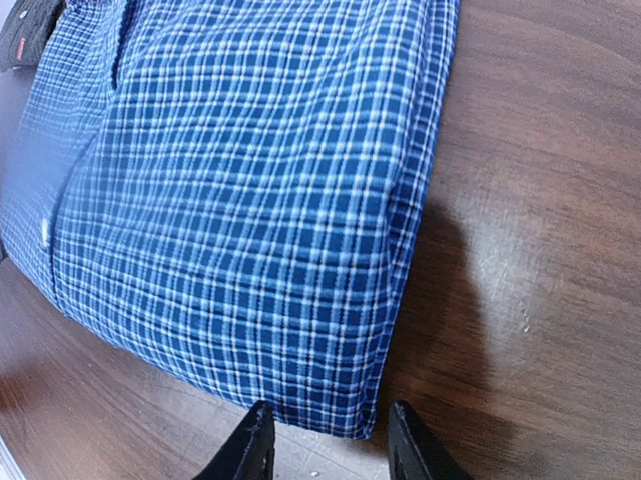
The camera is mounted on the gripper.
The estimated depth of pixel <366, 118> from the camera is 8.9 centimetres.
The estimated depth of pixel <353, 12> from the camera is 10.0 centimetres.
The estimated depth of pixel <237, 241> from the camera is 10.0 centimetres.
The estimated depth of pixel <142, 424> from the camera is 13.8 centimetres.
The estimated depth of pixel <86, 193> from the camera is 11.9 centimetres.
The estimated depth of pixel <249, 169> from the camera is 10.5 centimetres.
